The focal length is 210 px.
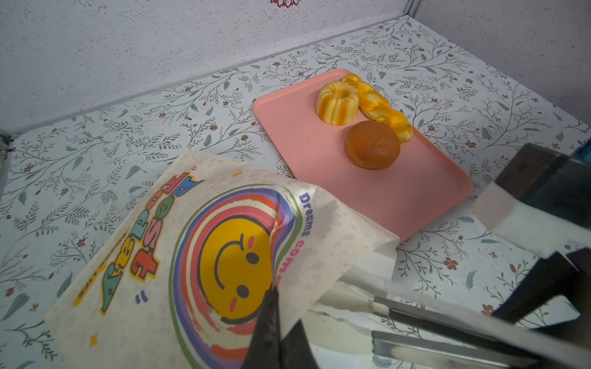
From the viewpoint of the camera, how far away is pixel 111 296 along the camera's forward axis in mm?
158

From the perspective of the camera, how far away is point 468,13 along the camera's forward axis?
59.7cm

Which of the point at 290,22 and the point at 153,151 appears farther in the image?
the point at 290,22

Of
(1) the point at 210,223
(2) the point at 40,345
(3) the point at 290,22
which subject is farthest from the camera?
(3) the point at 290,22

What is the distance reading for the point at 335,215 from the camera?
0.110 metres

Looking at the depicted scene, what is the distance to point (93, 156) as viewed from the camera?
413 mm

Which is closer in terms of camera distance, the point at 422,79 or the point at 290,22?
the point at 422,79

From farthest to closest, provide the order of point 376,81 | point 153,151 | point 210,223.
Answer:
point 376,81, point 153,151, point 210,223

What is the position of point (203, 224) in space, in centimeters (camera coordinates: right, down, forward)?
(-4.8, 2.5, 13.6)

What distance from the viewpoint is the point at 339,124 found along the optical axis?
17.28 inches

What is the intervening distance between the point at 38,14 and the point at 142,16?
0.165 meters

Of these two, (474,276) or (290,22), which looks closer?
(474,276)

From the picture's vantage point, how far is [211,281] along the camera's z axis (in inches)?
4.46

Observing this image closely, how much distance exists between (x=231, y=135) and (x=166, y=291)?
0.347 m

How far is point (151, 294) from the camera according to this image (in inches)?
5.28

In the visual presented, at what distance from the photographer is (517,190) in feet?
0.344

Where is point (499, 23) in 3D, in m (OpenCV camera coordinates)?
(0.587, -0.394, 0.551)

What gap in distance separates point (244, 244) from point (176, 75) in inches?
22.51

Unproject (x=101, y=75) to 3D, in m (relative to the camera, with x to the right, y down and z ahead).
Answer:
(-0.401, -0.229, 0.471)

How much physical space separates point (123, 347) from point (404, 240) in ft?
1.162

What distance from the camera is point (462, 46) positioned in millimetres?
635

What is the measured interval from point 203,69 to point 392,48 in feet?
1.734

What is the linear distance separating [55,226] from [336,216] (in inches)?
18.31
